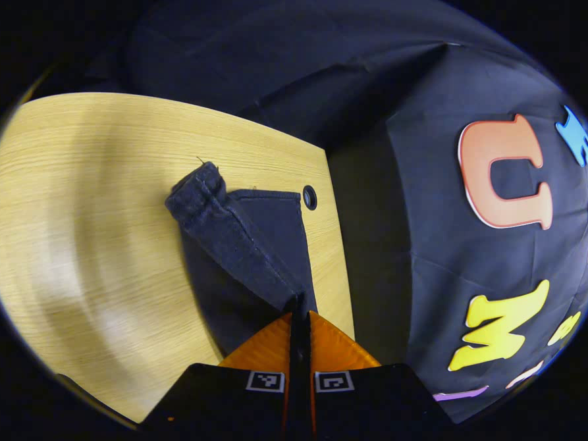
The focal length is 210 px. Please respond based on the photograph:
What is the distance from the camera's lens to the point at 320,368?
2.67 inches

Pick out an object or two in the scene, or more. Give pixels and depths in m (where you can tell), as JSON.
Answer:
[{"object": "pale wooden table", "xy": [82, 251]}, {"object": "black cloth wall", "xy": [444, 251], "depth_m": 0.372}, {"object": "jeans", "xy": [244, 251]}]

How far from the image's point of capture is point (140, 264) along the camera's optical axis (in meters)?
0.149

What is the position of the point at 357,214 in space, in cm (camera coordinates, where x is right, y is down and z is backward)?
(15.5, -1.8, -49.9)

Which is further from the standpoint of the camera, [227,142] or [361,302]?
[361,302]

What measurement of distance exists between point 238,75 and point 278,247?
0.521m

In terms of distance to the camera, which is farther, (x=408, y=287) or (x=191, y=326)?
(x=408, y=287)

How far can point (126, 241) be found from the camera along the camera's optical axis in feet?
0.463

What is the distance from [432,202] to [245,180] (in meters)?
0.374

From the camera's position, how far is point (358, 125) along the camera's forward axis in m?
0.463

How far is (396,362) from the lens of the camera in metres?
0.483

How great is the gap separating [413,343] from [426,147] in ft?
1.954

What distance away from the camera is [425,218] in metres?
0.388

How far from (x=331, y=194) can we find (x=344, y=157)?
0.114 metres

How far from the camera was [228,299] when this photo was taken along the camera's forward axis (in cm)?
21.3

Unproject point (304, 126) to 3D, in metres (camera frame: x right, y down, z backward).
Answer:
(0.028, -0.317, -0.570)

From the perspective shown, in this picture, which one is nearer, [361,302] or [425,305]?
[425,305]

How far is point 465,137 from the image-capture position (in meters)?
0.322
